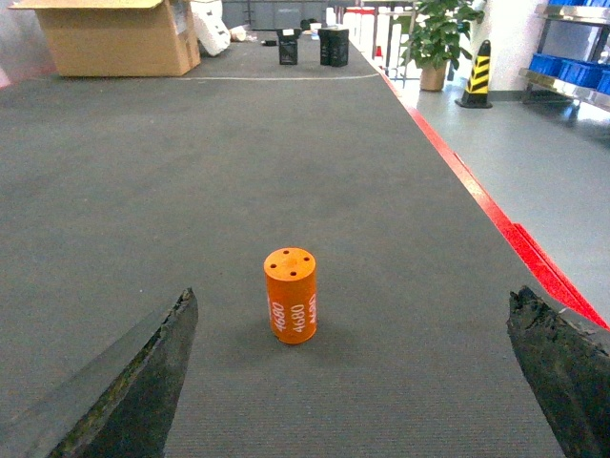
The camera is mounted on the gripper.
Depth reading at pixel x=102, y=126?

35.7 inches.

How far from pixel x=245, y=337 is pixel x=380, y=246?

8.2 inches.

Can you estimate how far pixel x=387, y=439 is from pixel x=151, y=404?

9.9 inches.

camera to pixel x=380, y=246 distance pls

18.8 inches.

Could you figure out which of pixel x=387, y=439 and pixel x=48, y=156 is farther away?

Pixel x=48, y=156.

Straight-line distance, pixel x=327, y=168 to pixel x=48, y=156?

21.8 inches.

